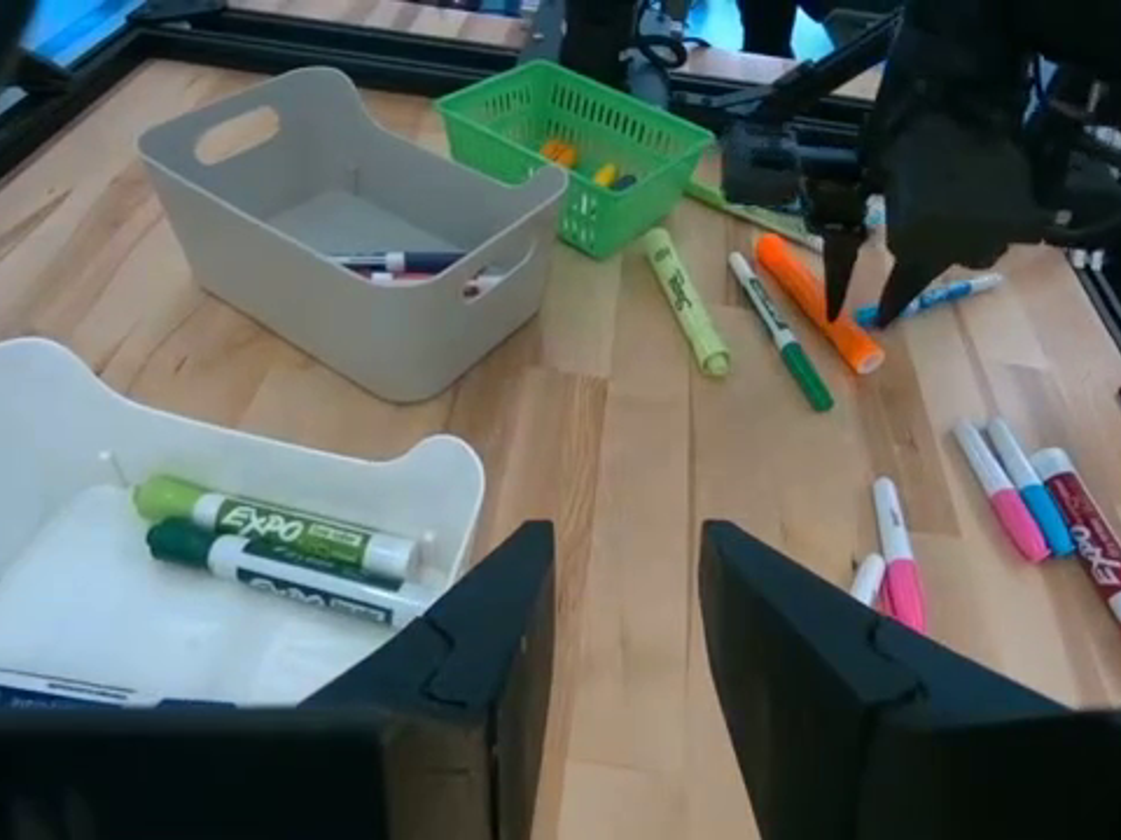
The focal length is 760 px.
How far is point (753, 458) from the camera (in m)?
0.382
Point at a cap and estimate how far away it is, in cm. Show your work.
Pixel: (166, 498)
Endpoints: (134, 498), (199, 498)
Apparent size = 199 - 134 = 65 px
True size ~ 2.7 cm
Distance from the camera = focal length * true size / apparent size = 760 * 2.7 / 65 = 31.6 cm
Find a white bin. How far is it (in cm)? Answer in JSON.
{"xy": [337, 187], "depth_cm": 49.5}
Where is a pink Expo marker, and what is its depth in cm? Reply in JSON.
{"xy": [1012, 512], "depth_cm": 35.9}
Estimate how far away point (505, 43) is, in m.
0.675
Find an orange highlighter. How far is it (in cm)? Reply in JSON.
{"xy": [778, 260], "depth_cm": 47.9}
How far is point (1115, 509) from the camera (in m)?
0.381
